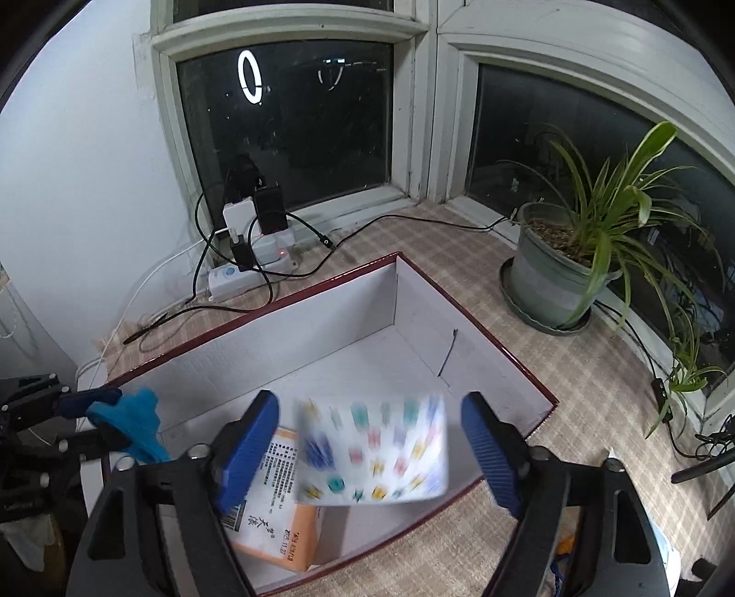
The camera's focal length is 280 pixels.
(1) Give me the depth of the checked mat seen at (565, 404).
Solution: 25.3 centimeters
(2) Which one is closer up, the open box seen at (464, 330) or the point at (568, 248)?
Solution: the open box seen at (464, 330)
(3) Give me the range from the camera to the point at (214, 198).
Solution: 34.7 centimeters
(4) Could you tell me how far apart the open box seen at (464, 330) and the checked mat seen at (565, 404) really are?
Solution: 17.2 centimeters
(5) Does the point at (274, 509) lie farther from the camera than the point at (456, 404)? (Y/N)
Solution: N
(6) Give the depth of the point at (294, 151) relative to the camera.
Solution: 39.2 centimeters
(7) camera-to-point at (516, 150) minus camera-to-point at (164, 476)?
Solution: 31.8 centimeters
